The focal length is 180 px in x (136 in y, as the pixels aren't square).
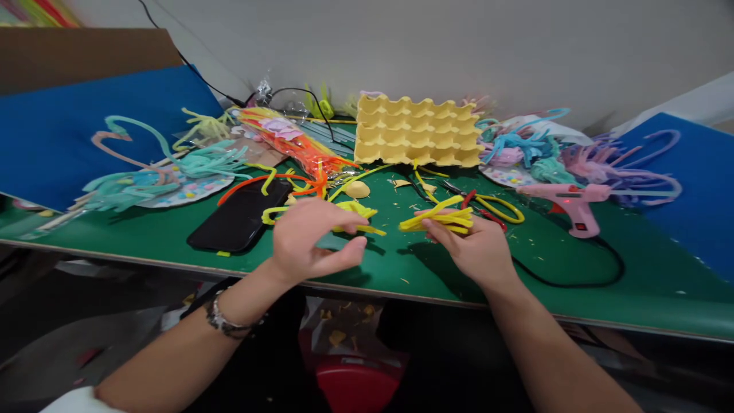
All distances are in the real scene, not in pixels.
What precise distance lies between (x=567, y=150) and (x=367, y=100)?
0.448m

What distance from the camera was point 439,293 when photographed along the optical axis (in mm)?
213

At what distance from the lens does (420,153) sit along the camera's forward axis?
0.377 m

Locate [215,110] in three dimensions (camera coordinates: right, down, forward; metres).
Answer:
(-0.347, -0.299, 0.432)

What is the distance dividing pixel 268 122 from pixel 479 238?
0.448 metres

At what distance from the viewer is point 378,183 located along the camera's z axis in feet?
1.147

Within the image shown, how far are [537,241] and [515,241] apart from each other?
0.050 m

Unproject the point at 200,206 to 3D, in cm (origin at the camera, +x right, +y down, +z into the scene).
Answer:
(-24.9, 0.1, 28.1)

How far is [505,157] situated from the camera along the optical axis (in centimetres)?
37.0

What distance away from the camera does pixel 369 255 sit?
0.241 m

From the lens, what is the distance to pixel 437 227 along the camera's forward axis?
0.615ft

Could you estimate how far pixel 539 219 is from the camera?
313 millimetres

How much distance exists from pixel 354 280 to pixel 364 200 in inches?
6.48

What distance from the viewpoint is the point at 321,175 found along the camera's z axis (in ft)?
1.004

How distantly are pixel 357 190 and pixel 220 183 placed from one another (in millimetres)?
239

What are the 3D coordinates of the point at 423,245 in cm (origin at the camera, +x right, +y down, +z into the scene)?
(8.7, 7.5, 25.5)

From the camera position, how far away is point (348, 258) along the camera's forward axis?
13.0cm
